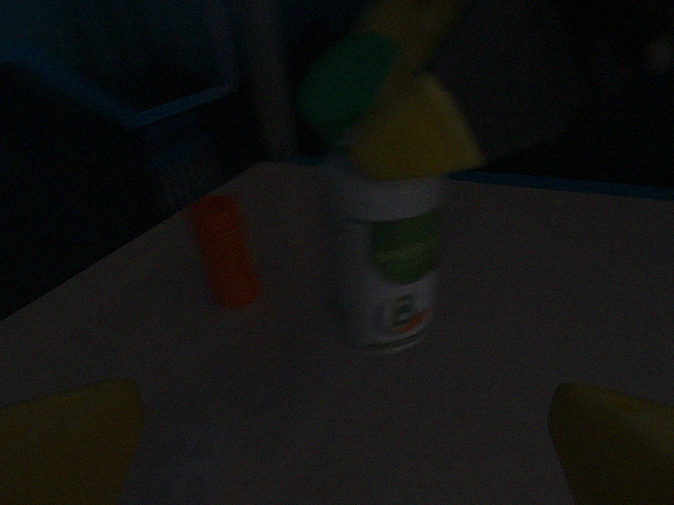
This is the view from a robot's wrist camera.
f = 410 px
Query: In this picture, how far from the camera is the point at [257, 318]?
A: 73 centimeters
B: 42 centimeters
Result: B
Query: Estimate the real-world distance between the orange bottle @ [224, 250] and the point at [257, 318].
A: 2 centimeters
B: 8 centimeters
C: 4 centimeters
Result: B
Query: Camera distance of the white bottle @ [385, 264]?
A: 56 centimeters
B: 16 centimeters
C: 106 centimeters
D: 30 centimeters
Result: B
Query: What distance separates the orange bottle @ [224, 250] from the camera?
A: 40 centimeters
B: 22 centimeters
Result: A
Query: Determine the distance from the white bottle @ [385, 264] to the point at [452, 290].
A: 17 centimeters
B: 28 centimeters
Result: B
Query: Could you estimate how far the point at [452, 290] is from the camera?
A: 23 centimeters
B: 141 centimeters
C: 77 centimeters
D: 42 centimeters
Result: D
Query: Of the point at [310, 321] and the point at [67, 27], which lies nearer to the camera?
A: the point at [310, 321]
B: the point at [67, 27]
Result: A
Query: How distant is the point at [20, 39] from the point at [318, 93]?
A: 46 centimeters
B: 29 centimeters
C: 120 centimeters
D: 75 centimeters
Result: A
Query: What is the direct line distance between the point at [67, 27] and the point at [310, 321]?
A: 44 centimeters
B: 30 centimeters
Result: A
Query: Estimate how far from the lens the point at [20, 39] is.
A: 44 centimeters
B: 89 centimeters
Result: A
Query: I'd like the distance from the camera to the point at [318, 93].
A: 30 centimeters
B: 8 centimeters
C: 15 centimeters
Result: C
